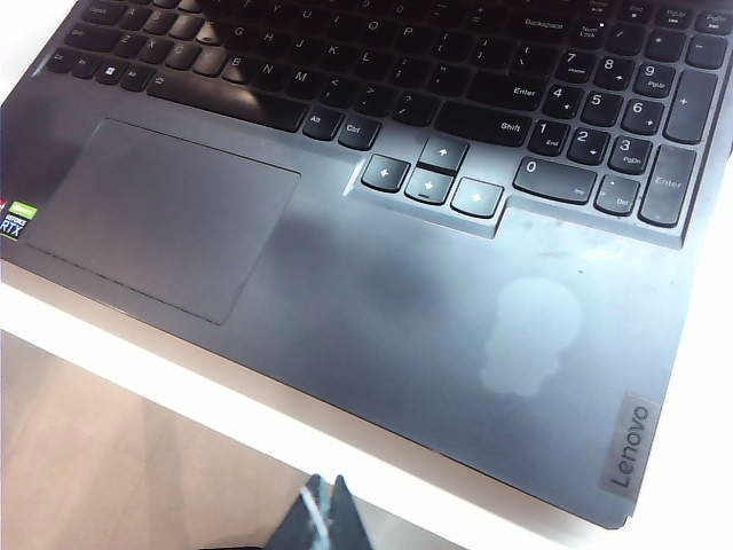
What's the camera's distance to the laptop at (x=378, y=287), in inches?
8.1 in.
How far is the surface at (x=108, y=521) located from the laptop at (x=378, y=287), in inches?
33.0 in.
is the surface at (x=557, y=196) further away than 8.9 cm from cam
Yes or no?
Yes.
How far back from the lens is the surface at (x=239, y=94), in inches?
10.2 in.
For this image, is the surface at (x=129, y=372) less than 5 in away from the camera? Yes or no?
No.
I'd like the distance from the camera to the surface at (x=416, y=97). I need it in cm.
23.6 cm.
